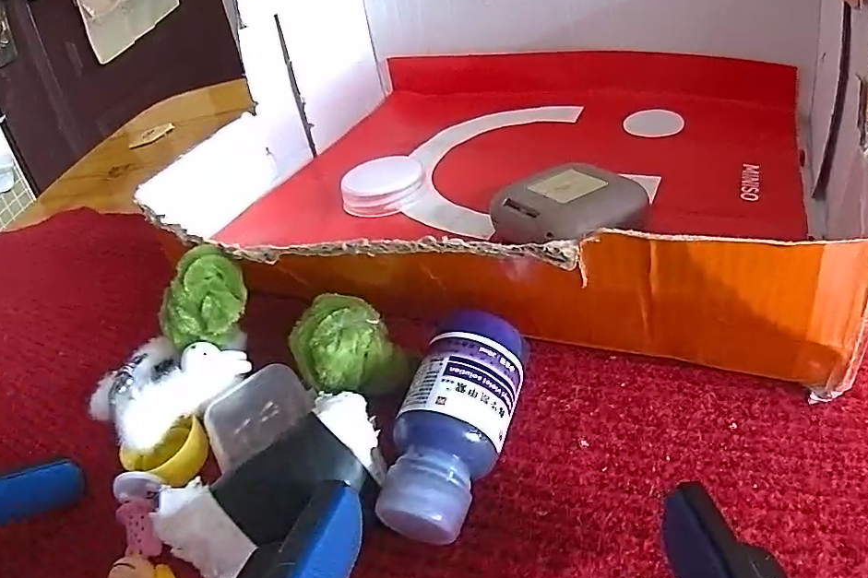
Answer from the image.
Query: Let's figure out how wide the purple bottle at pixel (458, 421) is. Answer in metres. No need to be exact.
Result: 0.03 m
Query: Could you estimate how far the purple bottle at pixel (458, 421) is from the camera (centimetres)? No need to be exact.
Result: 13 cm
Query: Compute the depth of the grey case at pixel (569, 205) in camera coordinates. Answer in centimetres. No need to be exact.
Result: 19 cm
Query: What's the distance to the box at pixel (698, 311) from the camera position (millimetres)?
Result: 133 mm
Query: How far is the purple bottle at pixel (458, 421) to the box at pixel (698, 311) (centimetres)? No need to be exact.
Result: 6 cm
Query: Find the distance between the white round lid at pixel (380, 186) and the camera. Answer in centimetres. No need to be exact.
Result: 24 cm
